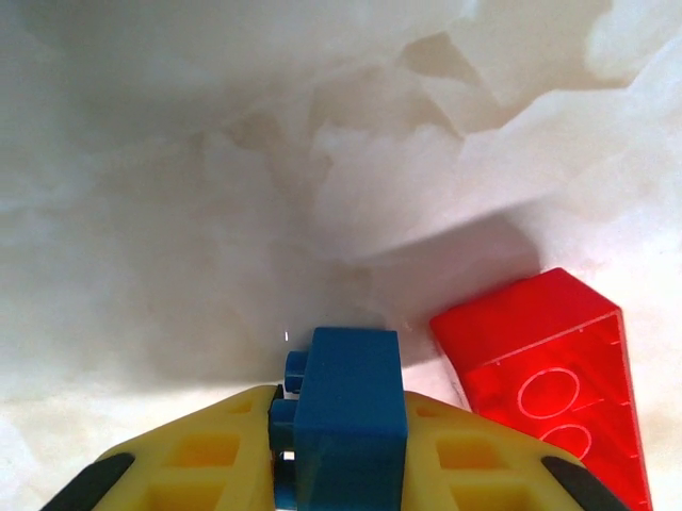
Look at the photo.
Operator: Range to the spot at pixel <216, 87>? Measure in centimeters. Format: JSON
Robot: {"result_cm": 7.7}
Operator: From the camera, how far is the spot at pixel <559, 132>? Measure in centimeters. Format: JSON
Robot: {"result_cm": 8.6}
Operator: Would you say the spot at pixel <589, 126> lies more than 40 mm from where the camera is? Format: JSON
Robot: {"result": true}
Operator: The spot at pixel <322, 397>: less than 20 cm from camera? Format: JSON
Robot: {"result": true}
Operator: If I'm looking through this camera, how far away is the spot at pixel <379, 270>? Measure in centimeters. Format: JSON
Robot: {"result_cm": 9.4}
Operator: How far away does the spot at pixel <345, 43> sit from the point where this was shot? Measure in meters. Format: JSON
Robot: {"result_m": 0.076}
